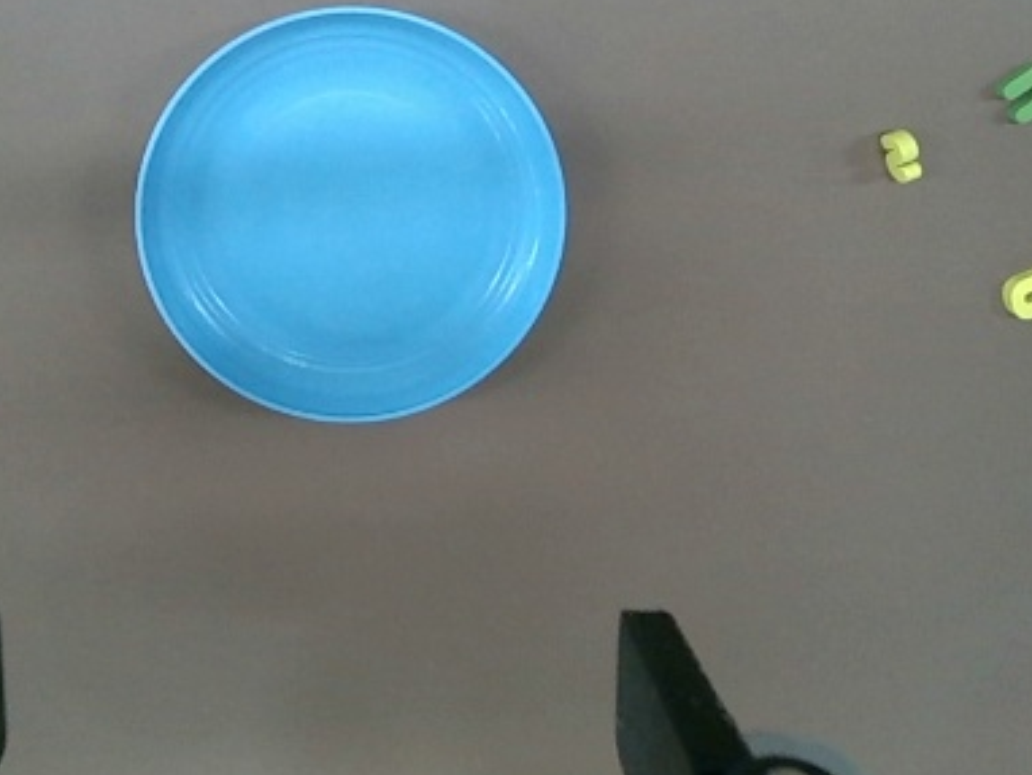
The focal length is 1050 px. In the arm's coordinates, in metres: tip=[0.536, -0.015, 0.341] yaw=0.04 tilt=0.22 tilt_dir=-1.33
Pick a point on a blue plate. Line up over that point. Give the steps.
Blue plate: at (349, 193)
Spot straight below the gripper: (322, 158)
Gap right in the picture ≈ 0.012 m
Gap up in the picture ≈ -0.018 m
Picture right, in the arm's axes = (cos(yaw), sin(yaw)) = (cos(0.04), sin(0.04)) = (0.999, 0.040)
Picture up, in the arm's axes = (-sin(yaw), cos(yaw)) = (-0.040, 0.999)
Move = gap right × picture right + gap up × picture up = 0.012 × (0.999, 0.040) + (-0.018) × (-0.040, 0.999) = (0.013, -0.018) m
New position = tip + move = (0.536, -0.015) + (0.013, -0.018) = (0.549, -0.033) m
Length of the move = √(0.013² + (-0.018)²) = 0.022 m
Lined up before moving (within 0.02 m)? 0.022 ≥ 0.02, so no
